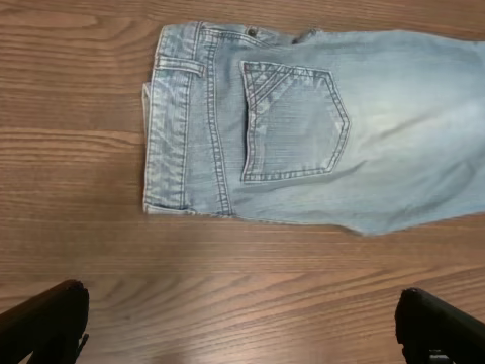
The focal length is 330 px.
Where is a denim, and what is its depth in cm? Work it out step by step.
Location: (375, 131)
Endpoints: (350, 229), (359, 32)
Span in the image = √((359 − 350)² + (229 − 32)²) = 197 px
Actual span ≈ 23.6 cm
Depth = focal length × actual span ÷ span in the image = 330 × 23.6 ÷ 197 = 39.5 cm
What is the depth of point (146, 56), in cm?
35.9
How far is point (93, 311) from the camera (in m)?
0.36
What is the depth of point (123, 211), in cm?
35.9
